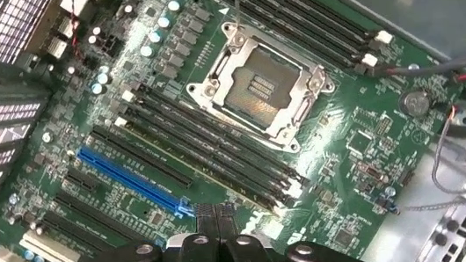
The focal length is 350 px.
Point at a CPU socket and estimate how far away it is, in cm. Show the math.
Location: (261, 87)
Edge pixels: (215, 61), (307, 114)
Apparent size = sqrt((307 - 215)^2 + (114 - 61)^2) = 106 px
Physical size ≈ 8.5 cm
Distance = focal length * physical size / apparent size = 350 * 8.5 / 106 = 28.1 cm
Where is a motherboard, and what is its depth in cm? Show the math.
Location: (216, 83)
Edge pixels: (49, 65), (378, 225)
Apparent size = sqrt((378 - 49)^2 + (225 - 65)^2) = 366 px
Physical size ≈ 29.6 cm
Distance = focal length * physical size / apparent size = 350 * 29.6 / 366 = 28.3 cm
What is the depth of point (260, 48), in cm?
27.5
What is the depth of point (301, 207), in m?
0.28
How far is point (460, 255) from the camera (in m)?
0.28
